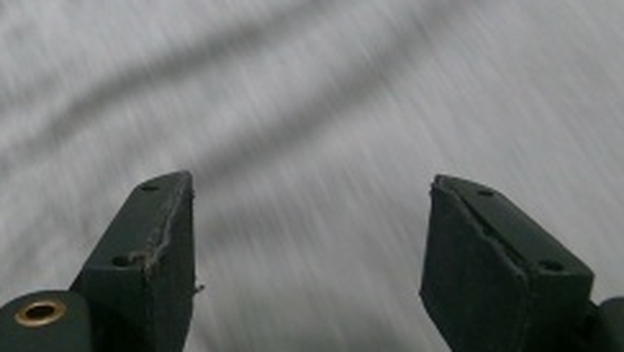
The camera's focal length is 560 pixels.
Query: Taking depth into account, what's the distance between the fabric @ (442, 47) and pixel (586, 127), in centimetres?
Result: 5.0 centimetres
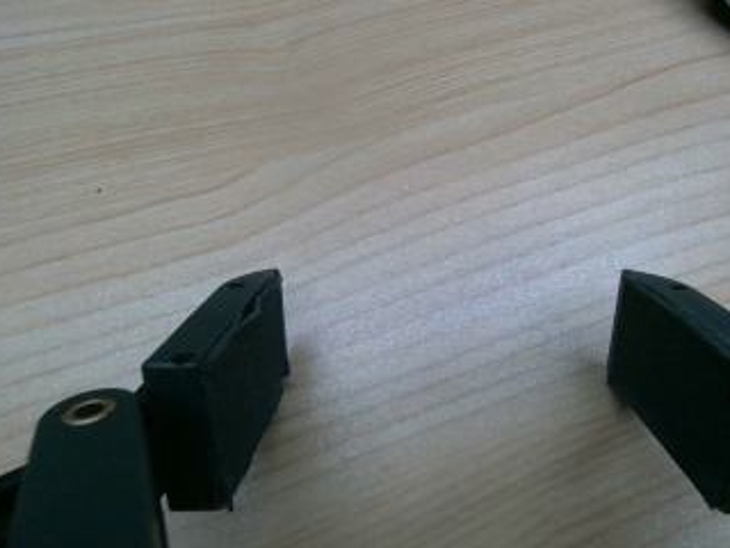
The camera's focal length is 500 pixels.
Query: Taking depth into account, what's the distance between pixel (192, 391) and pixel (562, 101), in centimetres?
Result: 12.9 centimetres
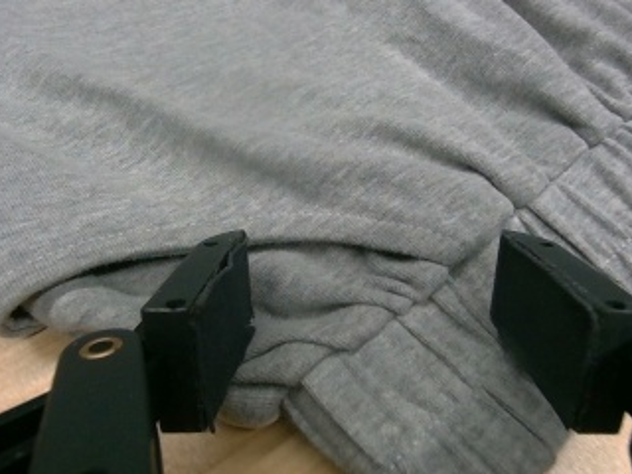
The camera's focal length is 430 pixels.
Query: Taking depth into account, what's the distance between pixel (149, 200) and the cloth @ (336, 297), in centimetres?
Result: 5.5 centimetres
